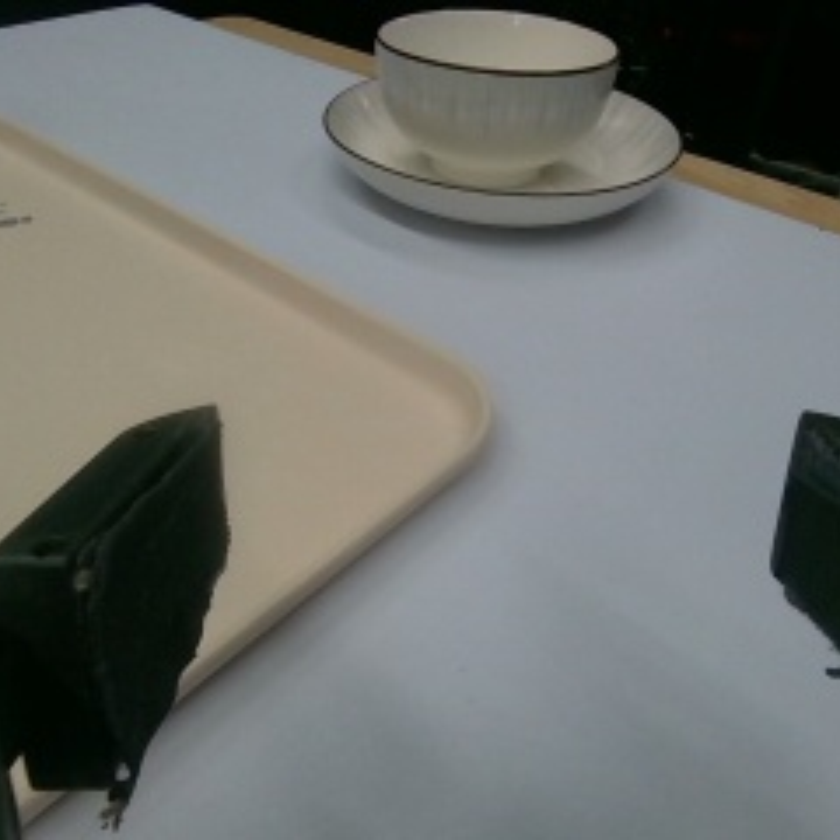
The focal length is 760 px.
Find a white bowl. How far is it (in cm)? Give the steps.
Position in the image: (495, 78)
Endpoints: (386, 98), (607, 98)
Size in the image = 607 - 386 = 221 px
True size ≈ 9.8 cm
Distance = focal length × true size / size in the image = 760 × 9.8 / 221 = 33.7 cm
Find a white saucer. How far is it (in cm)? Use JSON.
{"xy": [579, 197], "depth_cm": 32.7}
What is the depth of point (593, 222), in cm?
37.3
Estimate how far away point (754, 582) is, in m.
0.209
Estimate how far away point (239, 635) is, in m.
0.177
